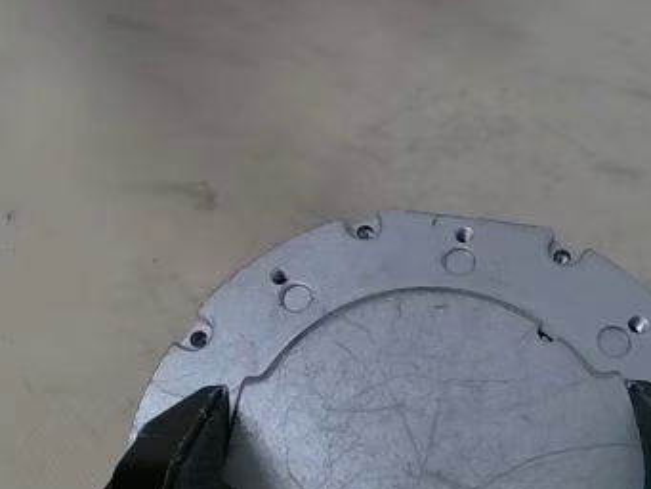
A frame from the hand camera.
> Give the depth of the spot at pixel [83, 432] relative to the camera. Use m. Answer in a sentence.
From the viewpoint of this photo, the spot at pixel [83, 432] is 0.158 m away.
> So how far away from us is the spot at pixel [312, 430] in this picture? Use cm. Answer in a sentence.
From where the picture was taken, the spot at pixel [312, 430] is about 10.1 cm away.
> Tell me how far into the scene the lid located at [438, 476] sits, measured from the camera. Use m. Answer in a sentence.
The camera sees the lid located at [438, 476] at a depth of 0.096 m.
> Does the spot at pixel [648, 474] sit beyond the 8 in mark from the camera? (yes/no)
no
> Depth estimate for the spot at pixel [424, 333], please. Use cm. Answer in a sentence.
The range from the camera to the spot at pixel [424, 333] is 10.7 cm.
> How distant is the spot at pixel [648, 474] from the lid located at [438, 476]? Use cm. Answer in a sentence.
The 3D distance between the lid located at [438, 476] and the spot at pixel [648, 474] comes to 2.7 cm.
